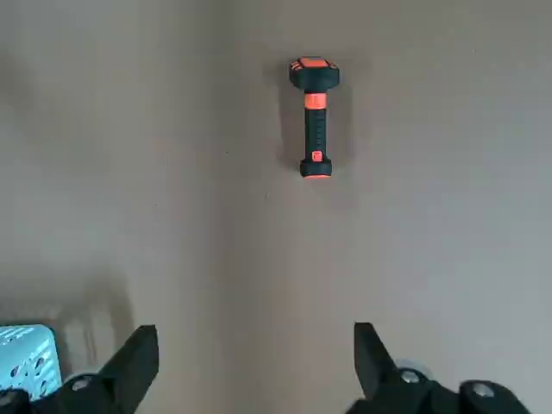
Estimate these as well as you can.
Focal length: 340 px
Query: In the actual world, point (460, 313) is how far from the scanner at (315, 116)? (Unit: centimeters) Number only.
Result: 45
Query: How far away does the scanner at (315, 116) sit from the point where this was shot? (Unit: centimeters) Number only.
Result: 49
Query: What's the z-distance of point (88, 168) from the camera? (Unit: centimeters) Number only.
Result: 57
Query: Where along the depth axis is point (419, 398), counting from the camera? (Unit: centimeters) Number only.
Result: 9
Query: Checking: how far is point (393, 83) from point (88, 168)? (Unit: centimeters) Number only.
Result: 53
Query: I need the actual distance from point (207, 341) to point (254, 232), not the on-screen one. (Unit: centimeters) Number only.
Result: 23
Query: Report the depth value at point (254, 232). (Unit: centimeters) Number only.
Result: 59
